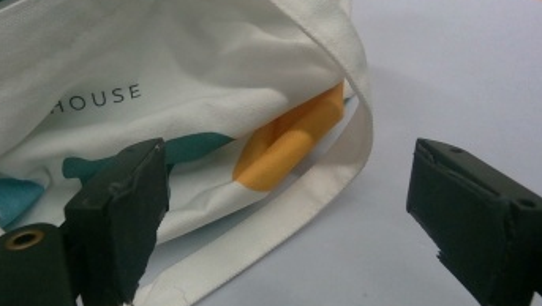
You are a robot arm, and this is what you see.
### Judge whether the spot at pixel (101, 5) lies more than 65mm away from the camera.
yep

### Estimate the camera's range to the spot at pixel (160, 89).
187mm

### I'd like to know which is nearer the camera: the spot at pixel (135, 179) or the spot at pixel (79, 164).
the spot at pixel (135, 179)

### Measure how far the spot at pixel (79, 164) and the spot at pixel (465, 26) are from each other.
319mm

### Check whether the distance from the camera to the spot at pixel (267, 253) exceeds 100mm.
yep

